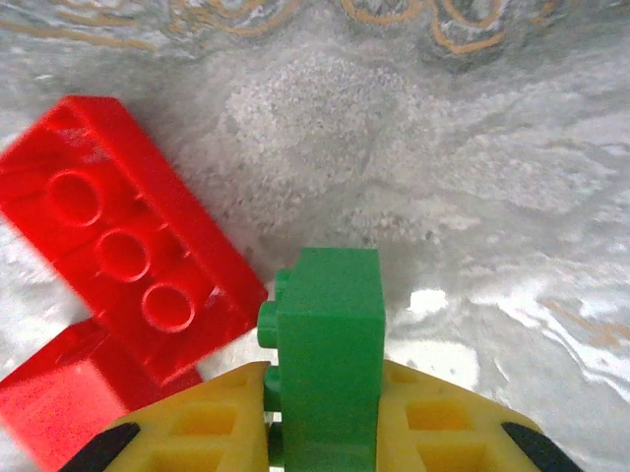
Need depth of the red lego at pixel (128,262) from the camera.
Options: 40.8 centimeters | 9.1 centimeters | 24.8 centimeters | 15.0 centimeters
9.1 centimeters
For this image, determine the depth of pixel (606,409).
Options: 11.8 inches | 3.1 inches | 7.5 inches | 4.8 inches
4.8 inches
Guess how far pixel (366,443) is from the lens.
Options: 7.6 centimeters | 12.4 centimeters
7.6 centimeters
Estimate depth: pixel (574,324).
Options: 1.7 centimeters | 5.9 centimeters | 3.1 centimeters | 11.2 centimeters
11.2 centimeters
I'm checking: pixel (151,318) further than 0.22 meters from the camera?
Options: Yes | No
No
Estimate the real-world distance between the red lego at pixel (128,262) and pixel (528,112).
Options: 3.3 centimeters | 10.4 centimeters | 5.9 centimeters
10.4 centimeters
